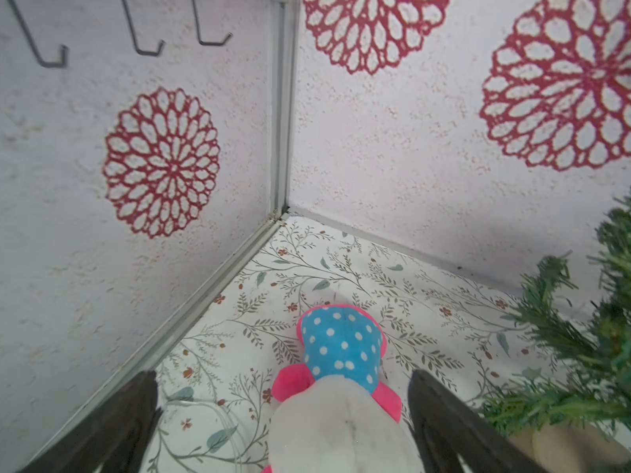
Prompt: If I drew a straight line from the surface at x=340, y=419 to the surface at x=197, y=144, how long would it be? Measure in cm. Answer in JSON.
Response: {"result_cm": 32.0}

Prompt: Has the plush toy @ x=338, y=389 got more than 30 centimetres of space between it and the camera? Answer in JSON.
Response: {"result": false}

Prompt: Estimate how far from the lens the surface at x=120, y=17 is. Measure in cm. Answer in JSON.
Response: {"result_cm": 20.3}

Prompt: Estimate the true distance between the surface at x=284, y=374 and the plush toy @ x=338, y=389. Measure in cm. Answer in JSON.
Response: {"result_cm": 6.3}

